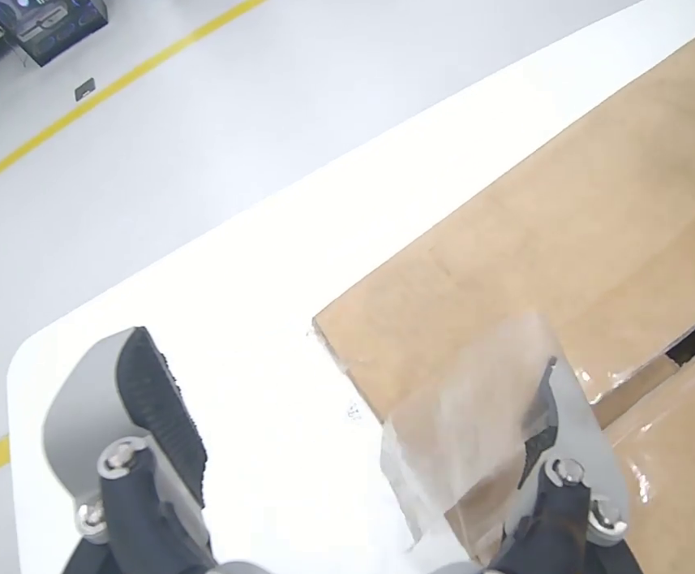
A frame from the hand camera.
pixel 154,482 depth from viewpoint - 2.8 in.
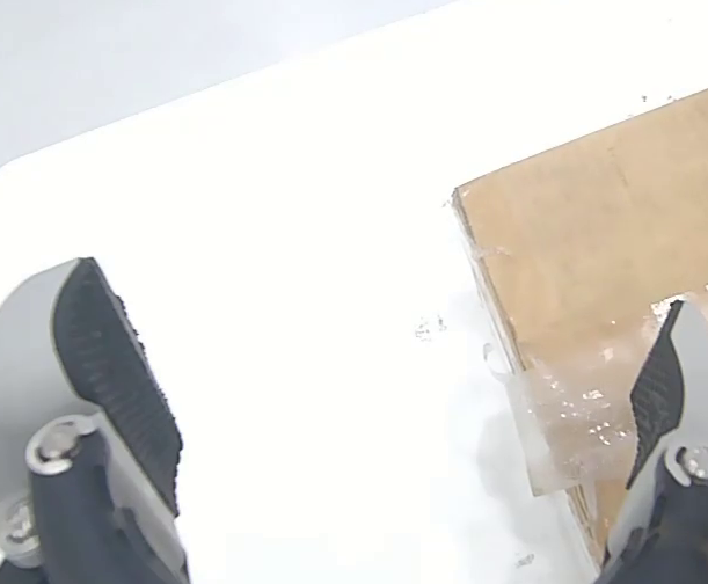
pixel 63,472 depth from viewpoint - 3.1 in.
